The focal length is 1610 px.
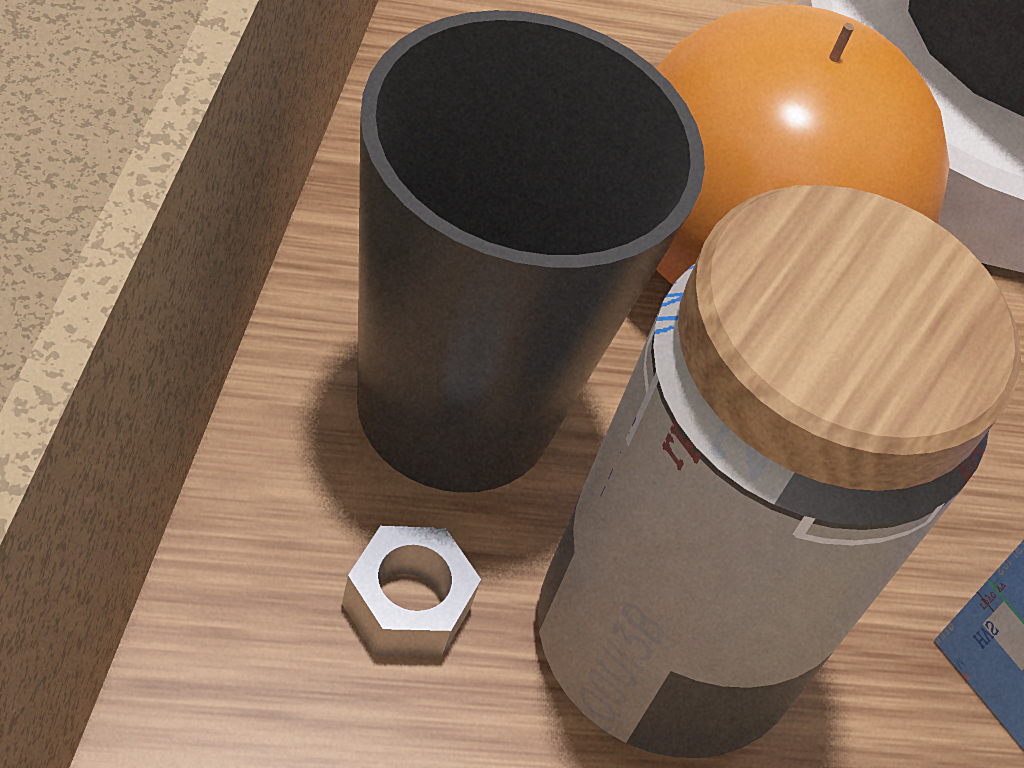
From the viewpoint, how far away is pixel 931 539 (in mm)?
404

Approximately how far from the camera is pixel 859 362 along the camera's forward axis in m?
0.26

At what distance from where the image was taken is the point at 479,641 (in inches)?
14.31

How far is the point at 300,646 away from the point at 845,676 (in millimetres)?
127

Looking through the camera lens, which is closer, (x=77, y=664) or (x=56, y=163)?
(x=77, y=664)

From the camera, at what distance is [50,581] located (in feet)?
0.86

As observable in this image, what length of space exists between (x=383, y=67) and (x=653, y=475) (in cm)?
10.1

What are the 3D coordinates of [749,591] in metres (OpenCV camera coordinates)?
(0.043, 0.038, 0.291)

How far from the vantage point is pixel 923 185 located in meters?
0.39

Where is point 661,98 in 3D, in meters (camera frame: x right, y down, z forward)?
(0.031, -0.060, 0.336)

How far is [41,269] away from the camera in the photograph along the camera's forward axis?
396 millimetres

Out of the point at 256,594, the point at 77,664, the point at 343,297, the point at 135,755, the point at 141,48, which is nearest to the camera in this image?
the point at 77,664

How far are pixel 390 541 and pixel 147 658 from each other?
5.8 centimetres

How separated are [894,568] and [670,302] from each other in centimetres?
6.5

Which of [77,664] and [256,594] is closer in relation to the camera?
[77,664]

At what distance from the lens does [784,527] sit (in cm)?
27.3

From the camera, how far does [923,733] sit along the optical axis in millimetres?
372

